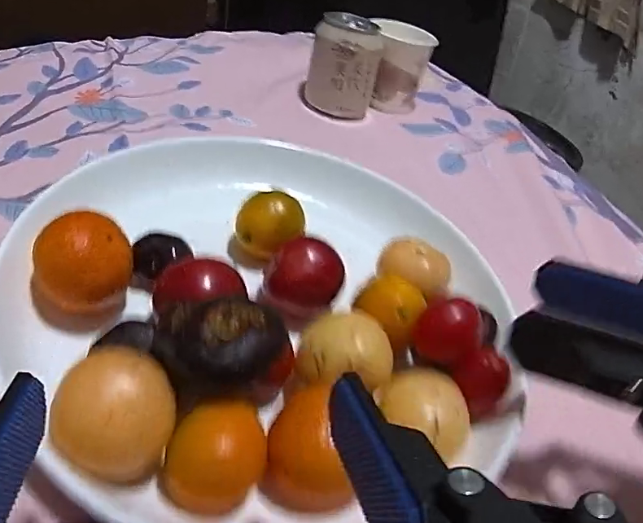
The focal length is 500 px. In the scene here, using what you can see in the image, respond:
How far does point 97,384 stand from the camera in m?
0.14

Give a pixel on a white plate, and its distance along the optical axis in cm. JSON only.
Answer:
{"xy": [193, 168], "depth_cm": 29.5}

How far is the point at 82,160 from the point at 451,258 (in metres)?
0.25

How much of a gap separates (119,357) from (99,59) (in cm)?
40.5

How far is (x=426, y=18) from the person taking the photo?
140.6cm

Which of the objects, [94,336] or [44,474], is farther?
[94,336]

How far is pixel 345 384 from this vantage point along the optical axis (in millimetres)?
115

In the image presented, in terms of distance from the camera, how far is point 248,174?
0.31 metres

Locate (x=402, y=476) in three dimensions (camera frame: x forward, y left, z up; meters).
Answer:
(0.085, -0.017, -0.038)

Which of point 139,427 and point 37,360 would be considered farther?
point 37,360

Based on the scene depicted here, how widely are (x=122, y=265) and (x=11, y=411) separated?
0.12 m

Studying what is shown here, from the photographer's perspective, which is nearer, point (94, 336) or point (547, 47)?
point (94, 336)

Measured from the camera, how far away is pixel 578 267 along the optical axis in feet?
0.56

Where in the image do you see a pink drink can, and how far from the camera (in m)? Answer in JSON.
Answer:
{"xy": [344, 66], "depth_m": 0.427}

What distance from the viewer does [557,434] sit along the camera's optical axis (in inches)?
9.49

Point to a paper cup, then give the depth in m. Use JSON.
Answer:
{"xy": [400, 66], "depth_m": 0.465}

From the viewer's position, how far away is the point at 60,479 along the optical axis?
0.13m

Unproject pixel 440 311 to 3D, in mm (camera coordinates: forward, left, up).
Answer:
(207, -51, -21)

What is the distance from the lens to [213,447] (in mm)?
151

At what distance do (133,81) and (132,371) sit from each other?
353mm
